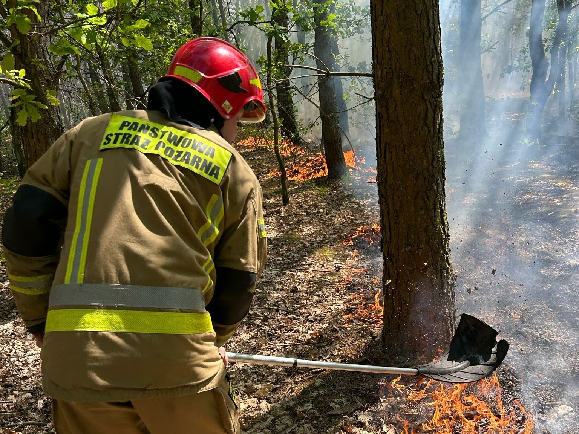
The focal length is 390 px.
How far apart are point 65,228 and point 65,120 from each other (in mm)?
35931

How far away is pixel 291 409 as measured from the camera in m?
3.34

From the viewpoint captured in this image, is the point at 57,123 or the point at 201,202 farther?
the point at 57,123

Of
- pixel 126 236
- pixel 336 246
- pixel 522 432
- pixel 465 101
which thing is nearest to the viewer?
pixel 126 236

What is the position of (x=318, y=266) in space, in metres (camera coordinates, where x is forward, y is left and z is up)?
(5.93, -0.44, -0.75)

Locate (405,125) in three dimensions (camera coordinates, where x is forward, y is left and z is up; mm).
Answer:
(3279, -968, 766)

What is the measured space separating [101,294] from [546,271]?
19.2 feet

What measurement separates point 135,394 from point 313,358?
2672 millimetres

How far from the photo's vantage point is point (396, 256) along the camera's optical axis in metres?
3.57

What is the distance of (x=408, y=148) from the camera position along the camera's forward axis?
3.30 metres

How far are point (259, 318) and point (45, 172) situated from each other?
11.1 feet

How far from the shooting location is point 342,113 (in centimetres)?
1617

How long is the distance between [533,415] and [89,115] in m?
39.1

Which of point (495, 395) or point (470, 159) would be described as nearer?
point (495, 395)

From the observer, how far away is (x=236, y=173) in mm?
1812

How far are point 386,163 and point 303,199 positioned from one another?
5529 millimetres

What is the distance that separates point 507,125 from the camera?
1758 centimetres

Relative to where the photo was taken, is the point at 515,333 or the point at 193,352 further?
the point at 515,333

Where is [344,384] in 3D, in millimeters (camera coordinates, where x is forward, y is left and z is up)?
(3555, -502, -1522)

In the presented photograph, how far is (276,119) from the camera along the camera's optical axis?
25.1 ft

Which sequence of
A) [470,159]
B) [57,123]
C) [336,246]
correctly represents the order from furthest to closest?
[470,159]
[336,246]
[57,123]

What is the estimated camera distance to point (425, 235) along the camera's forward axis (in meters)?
3.44

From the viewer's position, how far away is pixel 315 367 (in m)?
2.82
